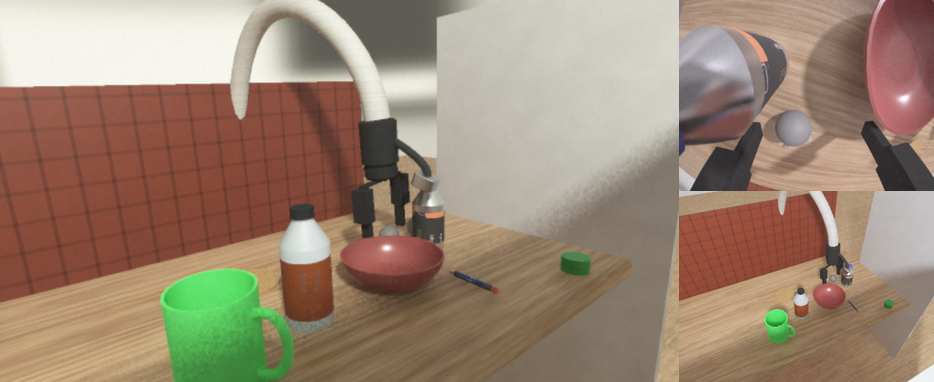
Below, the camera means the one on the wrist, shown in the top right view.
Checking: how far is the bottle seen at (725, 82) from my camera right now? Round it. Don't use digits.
three centimetres
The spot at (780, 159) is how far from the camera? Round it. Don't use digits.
seventeen centimetres
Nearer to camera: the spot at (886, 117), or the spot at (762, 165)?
the spot at (886, 117)
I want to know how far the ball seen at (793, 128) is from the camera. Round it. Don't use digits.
eleven centimetres
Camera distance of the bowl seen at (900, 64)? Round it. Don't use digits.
eleven centimetres
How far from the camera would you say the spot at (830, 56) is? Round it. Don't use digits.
twelve centimetres
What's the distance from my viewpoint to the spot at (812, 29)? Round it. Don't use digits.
eleven centimetres
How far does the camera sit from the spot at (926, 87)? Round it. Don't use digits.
eleven centimetres
